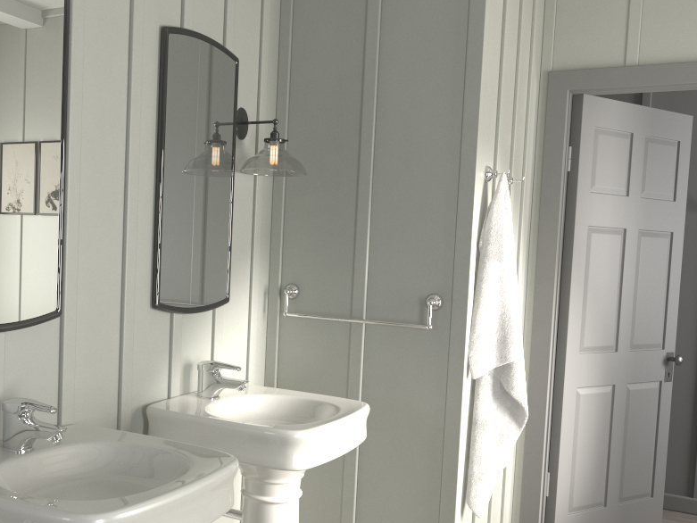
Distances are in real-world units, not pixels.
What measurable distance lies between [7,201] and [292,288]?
4.37 feet

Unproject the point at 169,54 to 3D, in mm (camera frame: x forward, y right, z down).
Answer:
(2318, -530, -612)

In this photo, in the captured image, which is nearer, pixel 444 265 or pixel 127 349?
pixel 127 349

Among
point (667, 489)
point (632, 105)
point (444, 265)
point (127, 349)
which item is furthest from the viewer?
point (667, 489)

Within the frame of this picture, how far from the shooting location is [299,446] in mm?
2092

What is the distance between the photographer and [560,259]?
11.9 ft

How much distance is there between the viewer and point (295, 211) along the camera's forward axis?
295 cm

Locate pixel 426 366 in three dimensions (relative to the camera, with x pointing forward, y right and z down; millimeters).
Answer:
(2757, 265, 362)

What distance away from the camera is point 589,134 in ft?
11.9

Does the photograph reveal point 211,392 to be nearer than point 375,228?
Yes

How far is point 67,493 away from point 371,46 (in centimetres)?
184

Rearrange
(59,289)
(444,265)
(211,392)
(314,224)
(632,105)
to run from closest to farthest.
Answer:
(59,289), (211,392), (444,265), (314,224), (632,105)

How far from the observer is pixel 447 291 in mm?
2728

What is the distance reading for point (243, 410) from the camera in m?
2.53

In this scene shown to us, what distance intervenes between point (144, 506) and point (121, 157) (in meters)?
1.08

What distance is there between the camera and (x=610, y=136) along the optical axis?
3.72 m

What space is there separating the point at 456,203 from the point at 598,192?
124cm

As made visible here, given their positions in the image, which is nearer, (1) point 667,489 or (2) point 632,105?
(2) point 632,105

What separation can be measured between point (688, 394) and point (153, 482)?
3.67m

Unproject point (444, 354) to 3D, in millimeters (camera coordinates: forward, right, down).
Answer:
(2730, 325, 318)

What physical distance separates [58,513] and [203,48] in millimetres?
1601

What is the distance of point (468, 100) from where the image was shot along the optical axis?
2697mm

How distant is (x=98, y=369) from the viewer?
82.9 inches
